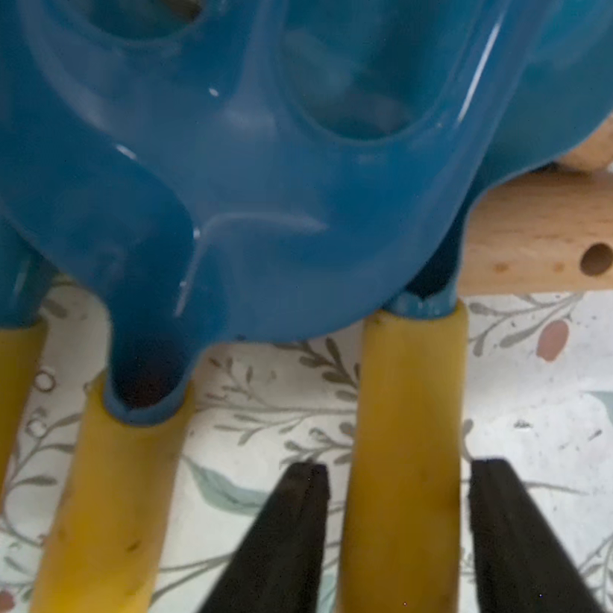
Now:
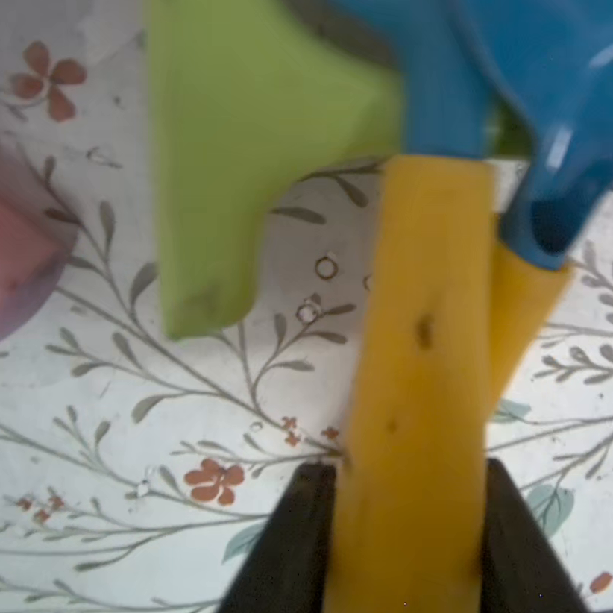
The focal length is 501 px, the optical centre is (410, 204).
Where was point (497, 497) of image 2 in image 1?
on the gripper
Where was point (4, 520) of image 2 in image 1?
out of view
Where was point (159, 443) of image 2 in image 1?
out of view
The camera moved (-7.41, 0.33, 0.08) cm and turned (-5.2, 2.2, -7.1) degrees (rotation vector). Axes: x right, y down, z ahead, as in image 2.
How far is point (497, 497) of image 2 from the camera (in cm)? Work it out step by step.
Match in image 1: it moves with the camera, so can't triangulate
Estimated depth ≈ 7.6 cm
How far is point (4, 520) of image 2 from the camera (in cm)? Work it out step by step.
Match in image 1: out of view, so can't triangulate
Estimated depth ≈ 13.6 cm
